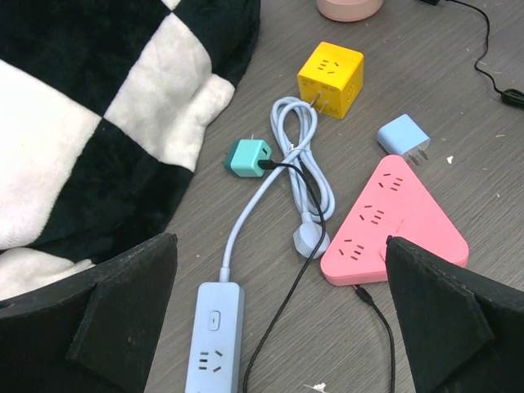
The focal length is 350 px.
### Which way do you shift the gripper sideways to widen the gap between it and the teal charger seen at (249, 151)?
right

### would sliding the yellow cube socket to the right take it further from the gripper? Answer yes or no.
yes

### The pink power strip won't move. To reach it, does the yellow cube socket go up or down in the image?
down

### Is the pink power strip to the right of the teal charger or to the left of it, in the image?
right

